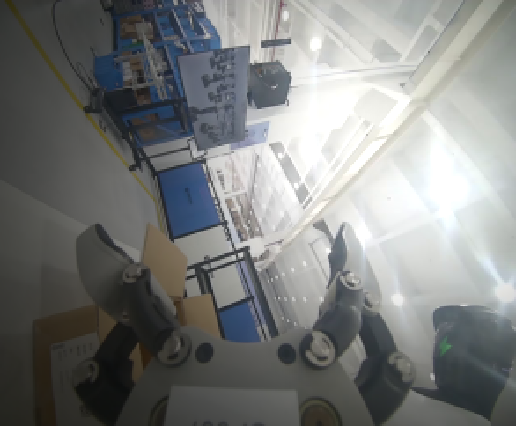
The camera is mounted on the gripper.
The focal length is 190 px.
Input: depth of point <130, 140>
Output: 2.65 metres
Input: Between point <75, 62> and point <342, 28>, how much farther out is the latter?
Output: 1.06 metres
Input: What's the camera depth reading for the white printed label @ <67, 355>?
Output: 0.24 metres
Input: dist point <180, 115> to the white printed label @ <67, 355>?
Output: 3.00 metres
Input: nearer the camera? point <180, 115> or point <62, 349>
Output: Point <62, 349>
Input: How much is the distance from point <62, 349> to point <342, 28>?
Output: 4.40 metres
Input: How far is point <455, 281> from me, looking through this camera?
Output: 3.29 metres
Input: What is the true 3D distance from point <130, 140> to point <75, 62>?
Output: 1.03 metres
